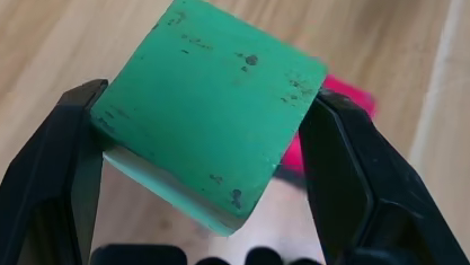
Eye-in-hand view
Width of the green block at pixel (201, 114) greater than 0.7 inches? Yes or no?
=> yes
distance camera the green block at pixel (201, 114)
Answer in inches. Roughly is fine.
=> 4 inches
